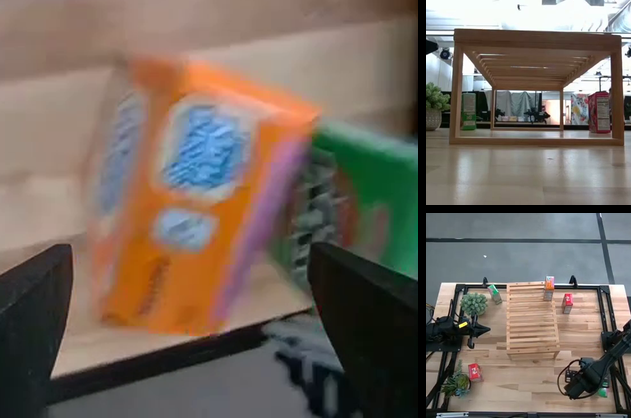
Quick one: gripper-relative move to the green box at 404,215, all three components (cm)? Right 7.0 centimetres, up 0.0 centimetres, forward 2.7 centimetres
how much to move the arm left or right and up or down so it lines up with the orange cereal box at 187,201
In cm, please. Left 0.3 centimetres, up 1.6 centimetres
